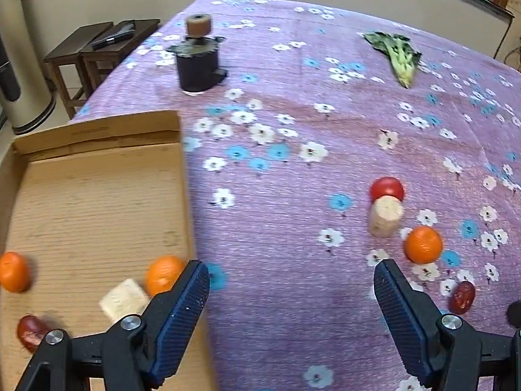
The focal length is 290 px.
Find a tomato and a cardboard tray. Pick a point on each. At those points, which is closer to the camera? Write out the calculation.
Tomato: pixel (384, 187), depth ≈ 25.1 cm
Cardboard tray: pixel (88, 199), depth ≈ 21.9 cm
Compare the depths: 21.9 < 25.1
Closer to the camera: cardboard tray
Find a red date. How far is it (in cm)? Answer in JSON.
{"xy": [459, 303], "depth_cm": 19.7}
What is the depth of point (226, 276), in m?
0.210
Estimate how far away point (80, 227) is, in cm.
20.2
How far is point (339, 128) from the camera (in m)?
0.319
